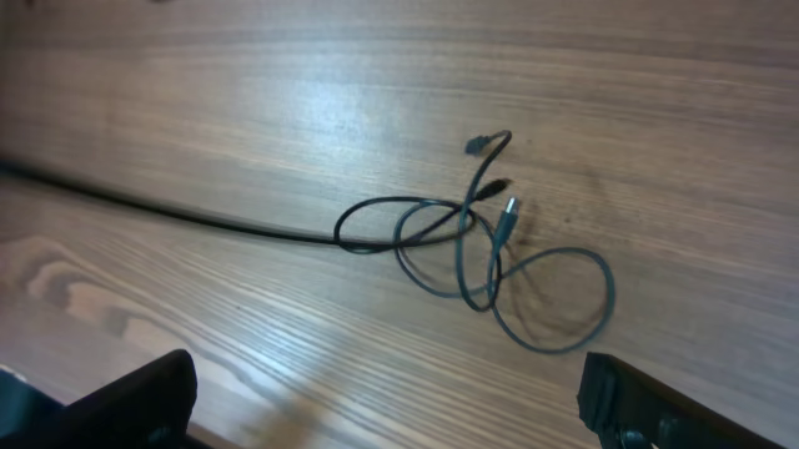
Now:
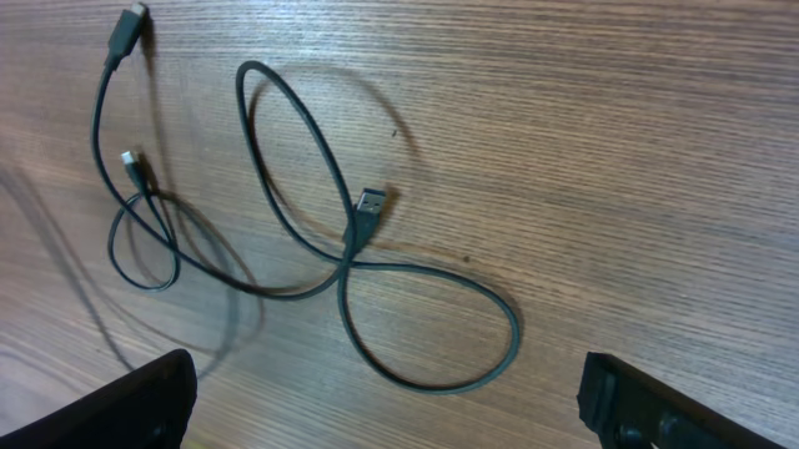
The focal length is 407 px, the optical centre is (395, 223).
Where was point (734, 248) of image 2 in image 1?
[737, 211]
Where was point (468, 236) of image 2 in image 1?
[570, 205]
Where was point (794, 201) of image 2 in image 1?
[766, 182]
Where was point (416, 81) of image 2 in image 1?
[546, 111]
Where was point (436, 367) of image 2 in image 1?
[537, 305]
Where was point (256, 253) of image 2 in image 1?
[412, 219]
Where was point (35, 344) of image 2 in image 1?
[175, 304]
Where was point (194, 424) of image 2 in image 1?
[306, 377]
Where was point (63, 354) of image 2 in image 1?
[199, 313]
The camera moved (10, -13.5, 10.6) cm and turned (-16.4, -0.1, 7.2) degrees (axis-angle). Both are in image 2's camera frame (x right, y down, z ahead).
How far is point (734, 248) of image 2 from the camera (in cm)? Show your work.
In image 1: (737, 211)
Lens distortion: small
Corrected for the turn = (737, 211) rotated by (16.4, 0.1, -7.2) degrees = (749, 43)
Parallax in y = 43 - 248 = -205 px
Pixels from centre = 43 - 223 = -180 px
Depth = (focal length · move down - pixels from centre · move ahead) / parallax = (407 · (-13.5) - (-180) · 10.6) / (-205) = (-5494.5 - (-1908)) / (-205) = -3586.5 / (-205) = 17.5 cm
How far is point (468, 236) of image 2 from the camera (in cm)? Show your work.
In image 1: (570, 205)
Lens distortion: small
Corrected for the turn = (570, 205) rotated by (16.4, 0.1, -7.2) degrees = (571, 60)
Parallax in y = 60 - 236 = -176 px
Pixels from centre = 60 - 223 = -163 px
Depth = (focal length · move down - pixels from centre · move ahead) / parallax = (407 · (-13.5) - (-163) · 10.6) / (-176) = (-5494.5 - (-1727.8)) / (-176) = -3766.7 / (-176) = 21.4 cm
